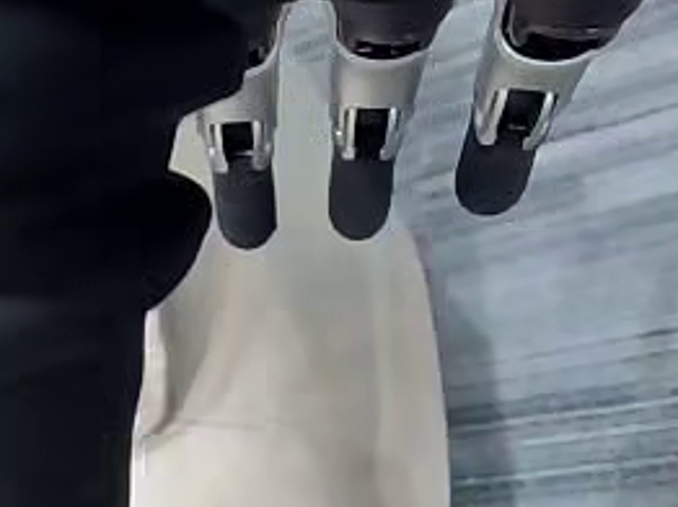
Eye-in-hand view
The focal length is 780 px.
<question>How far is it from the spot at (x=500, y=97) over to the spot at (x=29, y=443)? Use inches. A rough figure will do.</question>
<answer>5 inches</answer>
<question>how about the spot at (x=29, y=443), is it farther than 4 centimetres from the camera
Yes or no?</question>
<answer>Yes</answer>
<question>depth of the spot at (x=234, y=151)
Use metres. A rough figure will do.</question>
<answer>0.17 metres</answer>
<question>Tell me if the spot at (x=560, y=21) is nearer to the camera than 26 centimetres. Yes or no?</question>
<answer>Yes</answer>
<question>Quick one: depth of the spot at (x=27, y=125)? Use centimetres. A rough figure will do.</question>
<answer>5 centimetres</answer>
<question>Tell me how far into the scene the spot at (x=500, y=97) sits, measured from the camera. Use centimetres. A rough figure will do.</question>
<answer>16 centimetres</answer>
